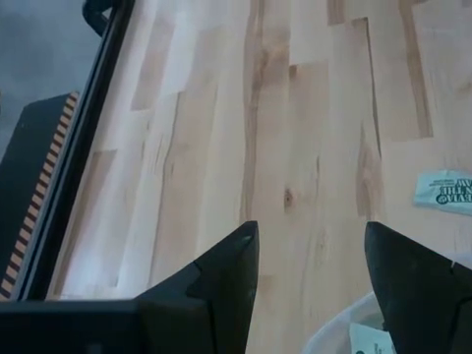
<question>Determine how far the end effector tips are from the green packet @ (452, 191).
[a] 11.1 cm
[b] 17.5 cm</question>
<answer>[b]</answer>
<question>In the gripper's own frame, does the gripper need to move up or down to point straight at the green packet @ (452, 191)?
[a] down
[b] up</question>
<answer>[a]</answer>
